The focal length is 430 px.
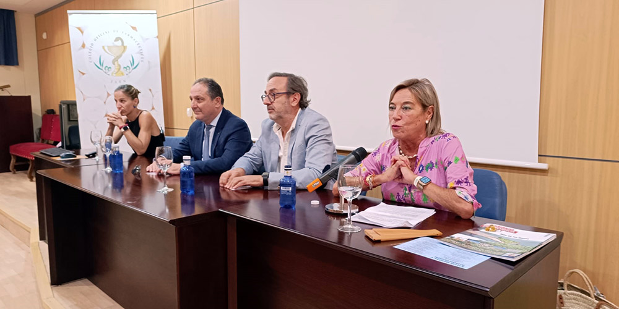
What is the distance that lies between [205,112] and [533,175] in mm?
2061

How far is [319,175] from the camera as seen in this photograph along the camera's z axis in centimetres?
211

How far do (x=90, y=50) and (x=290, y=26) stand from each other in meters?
2.76

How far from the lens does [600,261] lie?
7.39 feet

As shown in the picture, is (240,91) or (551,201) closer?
(551,201)

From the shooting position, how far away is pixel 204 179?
2342 millimetres

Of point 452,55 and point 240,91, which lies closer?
point 452,55

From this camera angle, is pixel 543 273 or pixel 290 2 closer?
pixel 543 273

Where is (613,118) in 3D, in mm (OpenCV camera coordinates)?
(1528, -182, 2137)

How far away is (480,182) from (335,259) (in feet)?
2.78

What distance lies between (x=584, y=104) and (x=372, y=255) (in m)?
1.76

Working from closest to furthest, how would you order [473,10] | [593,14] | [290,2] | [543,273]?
[543,273]
[593,14]
[473,10]
[290,2]

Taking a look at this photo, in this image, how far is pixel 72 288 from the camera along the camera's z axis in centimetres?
245

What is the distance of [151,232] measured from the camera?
1.91 metres

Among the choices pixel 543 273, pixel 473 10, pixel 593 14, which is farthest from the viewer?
pixel 473 10

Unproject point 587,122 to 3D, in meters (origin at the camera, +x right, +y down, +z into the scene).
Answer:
(1.46, -0.17, 2.23)

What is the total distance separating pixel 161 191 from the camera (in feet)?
6.54

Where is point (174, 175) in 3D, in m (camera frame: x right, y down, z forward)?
(-0.79, 0.12, 2.47)

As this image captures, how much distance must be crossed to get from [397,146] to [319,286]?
30.4 inches

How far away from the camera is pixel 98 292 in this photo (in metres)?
2.39

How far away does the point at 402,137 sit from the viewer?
1.83 meters

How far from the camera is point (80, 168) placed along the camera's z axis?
8.82 ft

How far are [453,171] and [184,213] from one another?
1.05 meters
